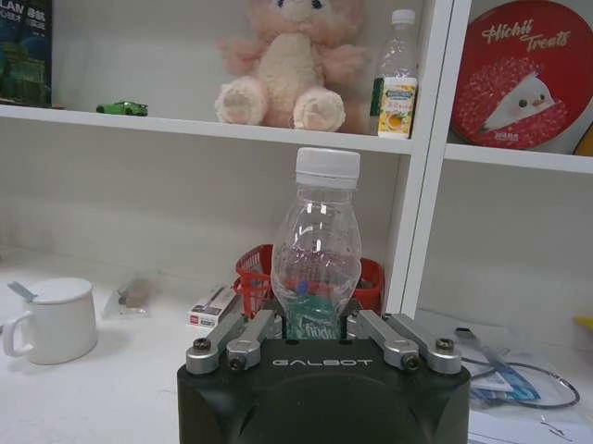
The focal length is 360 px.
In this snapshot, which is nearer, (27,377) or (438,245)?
(27,377)

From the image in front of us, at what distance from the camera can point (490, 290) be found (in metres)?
0.69

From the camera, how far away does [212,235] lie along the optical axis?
79.4 cm

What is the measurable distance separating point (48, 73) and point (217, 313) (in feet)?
2.17

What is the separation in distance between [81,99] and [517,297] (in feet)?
3.27

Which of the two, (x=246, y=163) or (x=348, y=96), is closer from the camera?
(x=348, y=96)

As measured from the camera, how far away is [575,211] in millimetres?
628

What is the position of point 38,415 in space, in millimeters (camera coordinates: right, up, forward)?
(-290, -221, 411)

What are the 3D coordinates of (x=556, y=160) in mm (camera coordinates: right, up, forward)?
(304, 73, 412)

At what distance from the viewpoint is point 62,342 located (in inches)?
19.46

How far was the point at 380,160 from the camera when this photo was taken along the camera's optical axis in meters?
0.69

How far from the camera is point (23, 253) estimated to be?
34.69 inches

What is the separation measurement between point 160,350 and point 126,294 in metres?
0.19

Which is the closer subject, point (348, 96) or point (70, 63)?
point (348, 96)

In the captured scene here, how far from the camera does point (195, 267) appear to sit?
2.689ft

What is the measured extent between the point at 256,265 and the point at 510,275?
484 mm

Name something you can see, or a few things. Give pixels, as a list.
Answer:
- clear plastic bottle [315,251]

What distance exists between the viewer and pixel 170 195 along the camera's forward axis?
2.615ft
